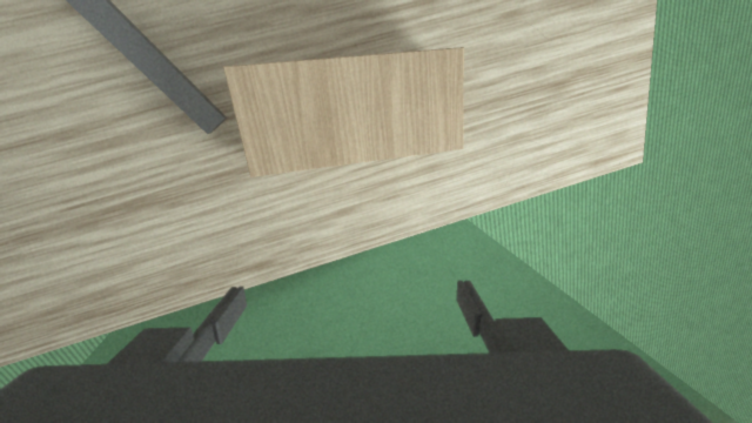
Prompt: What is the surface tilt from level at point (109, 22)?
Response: 0°

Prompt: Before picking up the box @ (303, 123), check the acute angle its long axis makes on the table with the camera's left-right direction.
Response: 6°

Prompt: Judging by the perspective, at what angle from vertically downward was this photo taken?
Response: 22°

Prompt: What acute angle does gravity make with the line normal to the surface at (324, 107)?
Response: 0°

